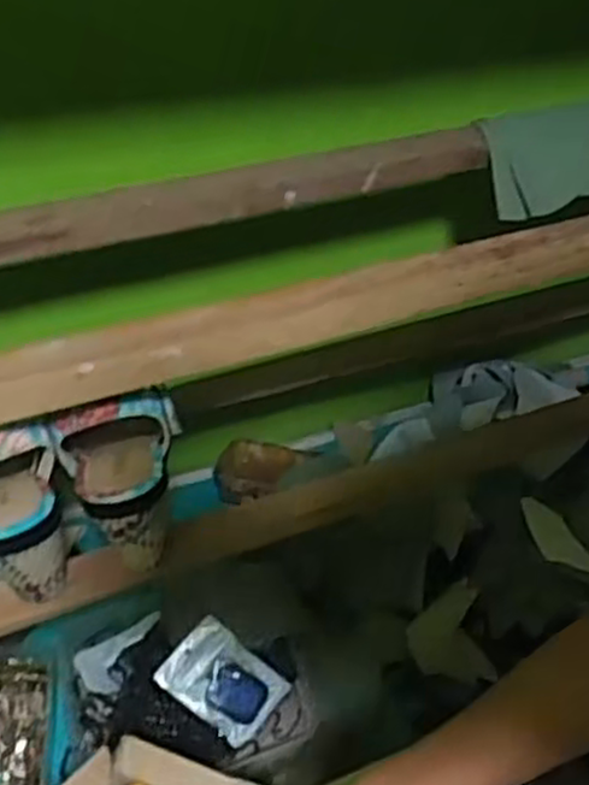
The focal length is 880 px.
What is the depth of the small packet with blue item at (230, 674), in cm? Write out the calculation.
Endpoints: (178, 644), (266, 721)
Physical size ≈ 10.0 cm
Size in pixels = √((266 − 178)² + (721 − 644)²) = 117 px
Depth = focal length × physical size / size in pixels = 880 × 10.0 / 117 = 75.2 cm
